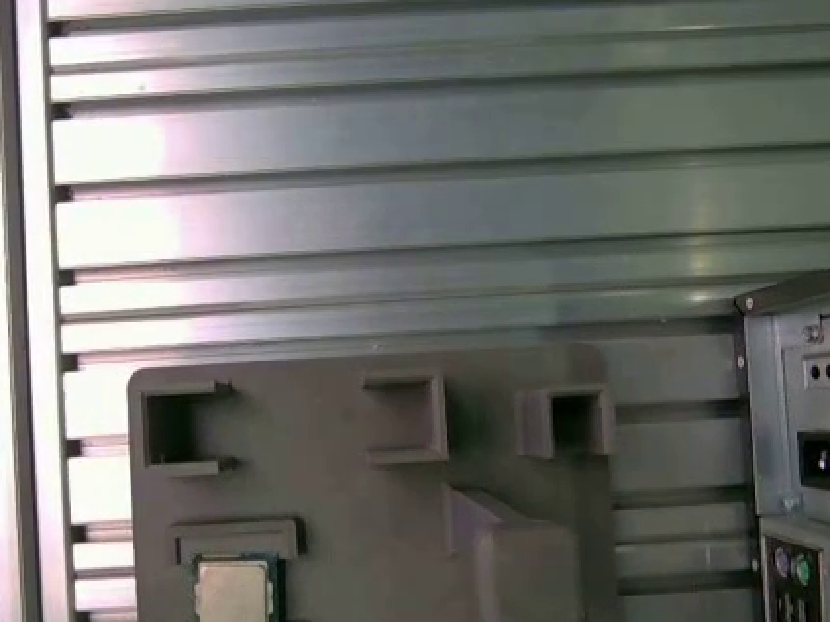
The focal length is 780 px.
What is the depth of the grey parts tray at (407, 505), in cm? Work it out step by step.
True span ≈ 21.7 cm
Edges: (137, 555), (611, 534)
Span in pixels = √((611 - 137)² + (555 - 534)²) = 474 px
Distance from the camera = focal length × true span / span in pixels = 780 × 21.7 / 474 = 35.7 cm
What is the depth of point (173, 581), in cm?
35.0
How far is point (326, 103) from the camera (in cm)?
36.7
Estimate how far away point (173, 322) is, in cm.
36.4
